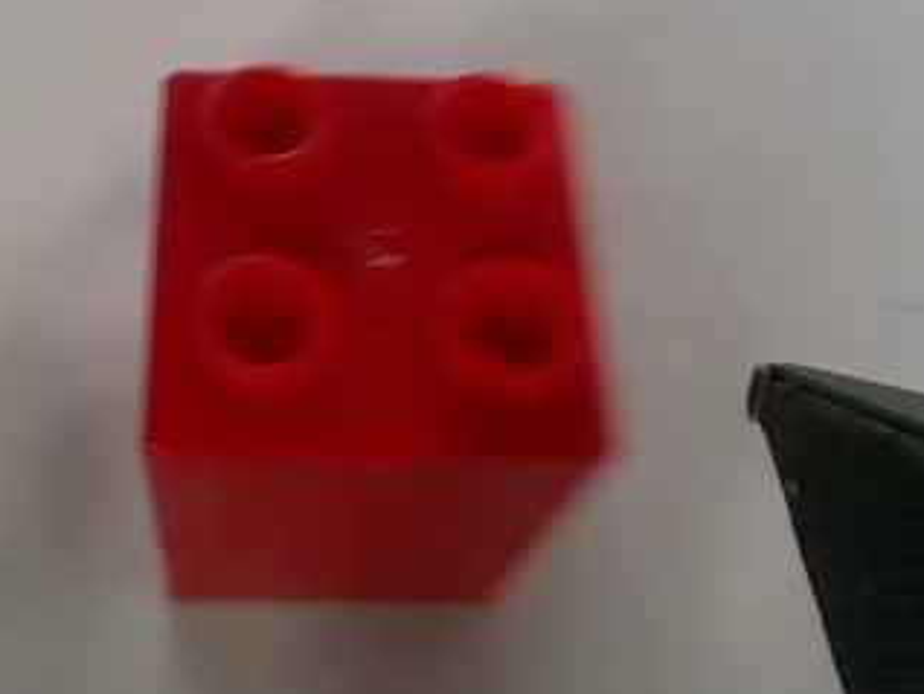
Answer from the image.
Q1. How wide does the red cube measure? (Unit: millimetres) No need to be exact.
A1. 33

Q2. What size is the red cube along its longest edge? (Unit: millimetres) No need to be exact.
A2. 49

